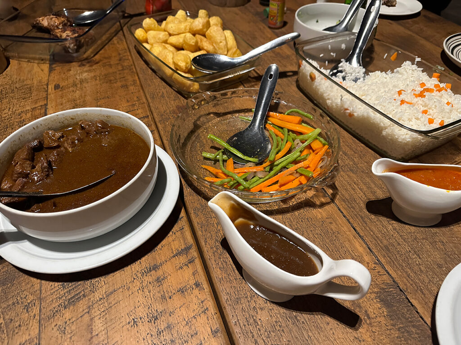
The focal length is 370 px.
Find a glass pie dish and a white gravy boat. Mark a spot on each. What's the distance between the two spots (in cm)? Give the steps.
Glass pie dish: at (231, 122), depth: about 63.9 cm
White gravy boat: at (278, 276), depth: about 37.7 cm
Difference across the image: about 19.7 cm
Depth difference = 63.9 - 37.7 = 26.2 cm
Total distance = sqrt(difference across the image^2 + depth difference^2) = sqrt(19.7^2 + 26.2^2) = 32.8 cm
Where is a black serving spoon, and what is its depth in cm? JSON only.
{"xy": [255, 128], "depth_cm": 59.9}
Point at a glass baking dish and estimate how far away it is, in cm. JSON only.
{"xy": [185, 81], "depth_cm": 67.2}
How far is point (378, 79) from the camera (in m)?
0.66
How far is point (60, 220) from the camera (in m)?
0.40
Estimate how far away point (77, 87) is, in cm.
73.8
